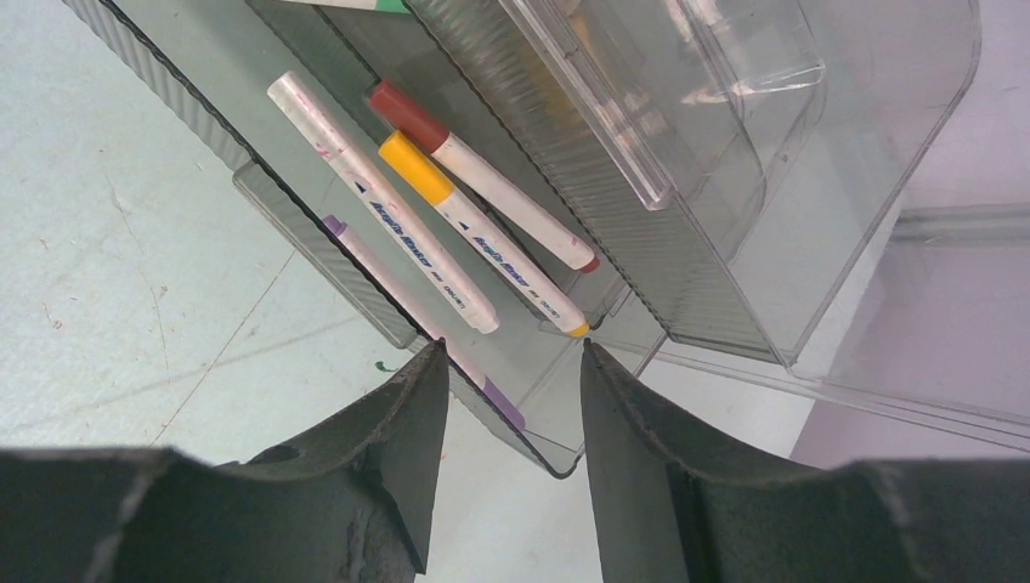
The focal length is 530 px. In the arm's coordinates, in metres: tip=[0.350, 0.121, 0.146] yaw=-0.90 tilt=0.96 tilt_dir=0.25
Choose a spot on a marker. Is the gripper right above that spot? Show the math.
Marker: pixel (395, 106)
Going straight down, the gripper lands at: (378, 313)
Gap right in the picture ≈ -0.014 m, after correcting for the viewing angle (in raw pixels, the point is right of the landing spot)
Gap up in the picture ≈ 0.084 m
Picture right, in the arm's axes = (cos(yaw), sin(yaw)) = (cos(-0.90), sin(-0.90)) = (0.622, -0.783)
Picture up, in the arm's axes = (-sin(yaw), cos(yaw)) = (0.783, 0.622)
Move = gap right · picture right + gap up · picture up = -0.014 · (0.622, -0.783) + 0.084 · (0.783, 0.622) = (0.057, 0.063) m
Goal = tip + move = (0.350, 0.121) + (0.057, 0.063) = (0.407, 0.184) m
Distance to move = √(0.057² + 0.063²) = 0.085 m
Lined up (within 0.02 m)? 0.085 ≥ 0.02, so no
